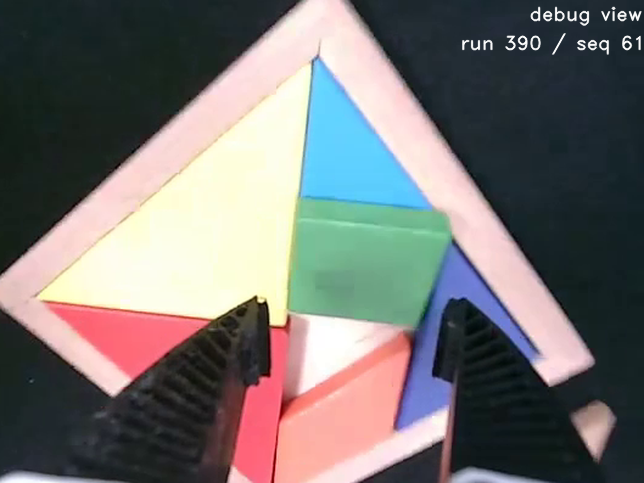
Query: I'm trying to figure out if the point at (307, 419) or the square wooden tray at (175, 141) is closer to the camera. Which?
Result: the square wooden tray at (175, 141)
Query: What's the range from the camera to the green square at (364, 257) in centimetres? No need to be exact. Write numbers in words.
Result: fourteen centimetres
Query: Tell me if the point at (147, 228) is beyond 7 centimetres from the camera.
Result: yes
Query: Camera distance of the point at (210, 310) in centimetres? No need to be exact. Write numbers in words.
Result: sixteen centimetres
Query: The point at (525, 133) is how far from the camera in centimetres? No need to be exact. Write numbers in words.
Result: fourteen centimetres
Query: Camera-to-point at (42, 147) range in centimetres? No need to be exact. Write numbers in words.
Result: fourteen centimetres
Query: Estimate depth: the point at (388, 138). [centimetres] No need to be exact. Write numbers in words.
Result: fourteen centimetres
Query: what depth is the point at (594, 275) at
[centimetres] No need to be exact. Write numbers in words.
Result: sixteen centimetres
